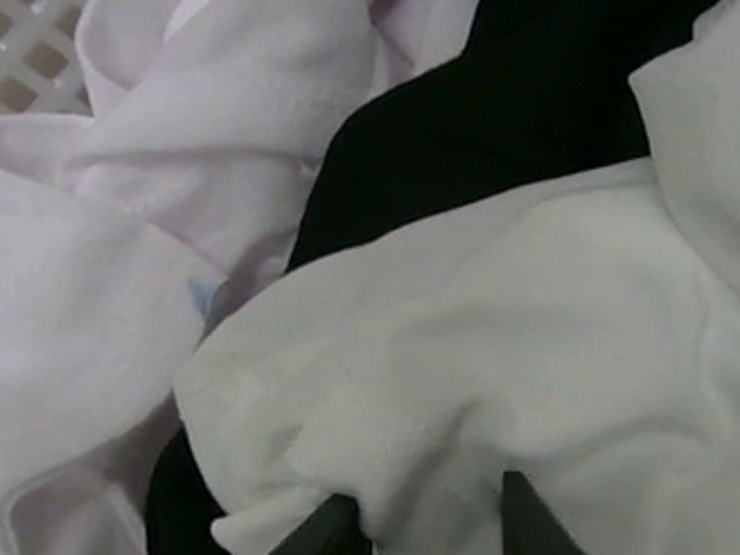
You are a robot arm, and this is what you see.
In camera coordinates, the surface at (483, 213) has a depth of 0.158 meters.
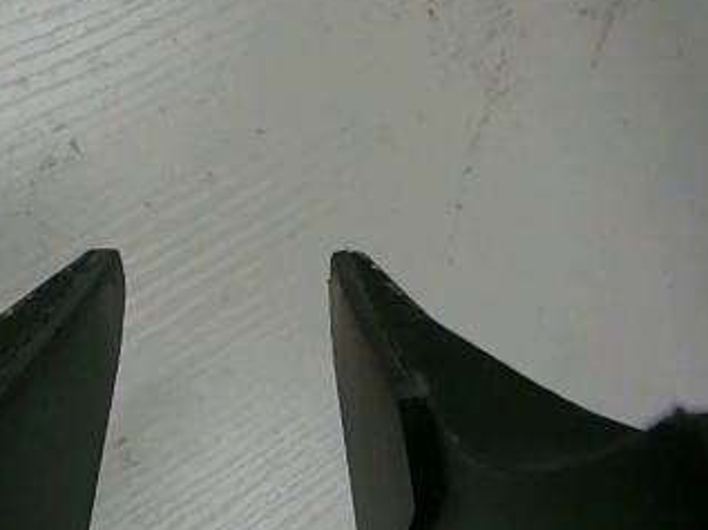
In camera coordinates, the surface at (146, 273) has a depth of 0.208 meters.
